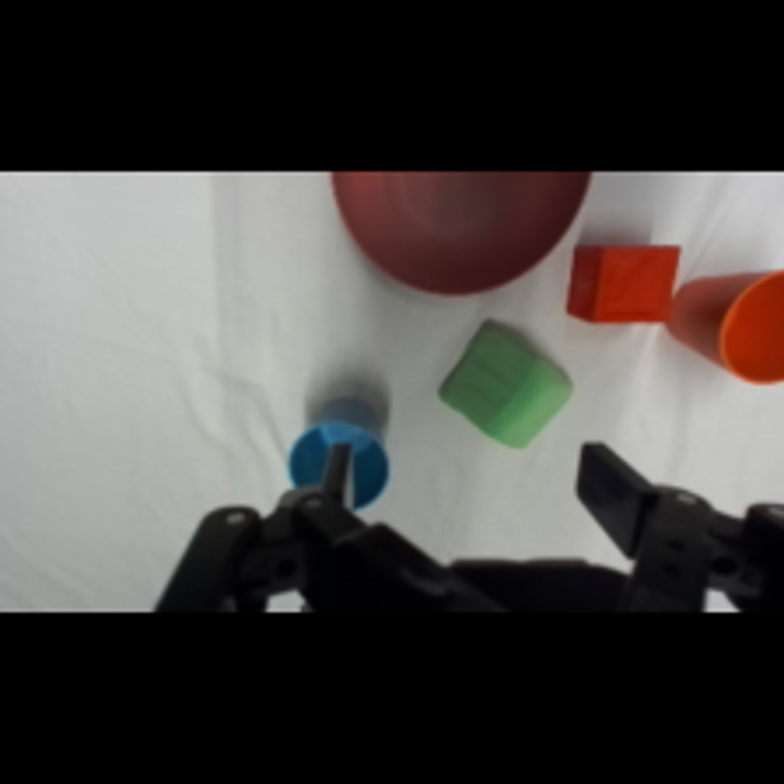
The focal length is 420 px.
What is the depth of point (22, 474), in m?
0.437
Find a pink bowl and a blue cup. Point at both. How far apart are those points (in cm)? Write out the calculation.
Pink bowl: pixel (460, 225), depth: about 35.2 cm
Blue cup: pixel (372, 467), depth: about 37.2 cm
Gap in the image plane: about 21.7 cm
Depth gap = 37.2 - 35.2 = 2.0 cm
Distance = sqrt(gap in the image plane^2 + depth gap^2) = sqrt(21.7^2 + 2.0^2) = 21.8 cm
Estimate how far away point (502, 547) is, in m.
0.462
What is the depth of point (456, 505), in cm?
44.6
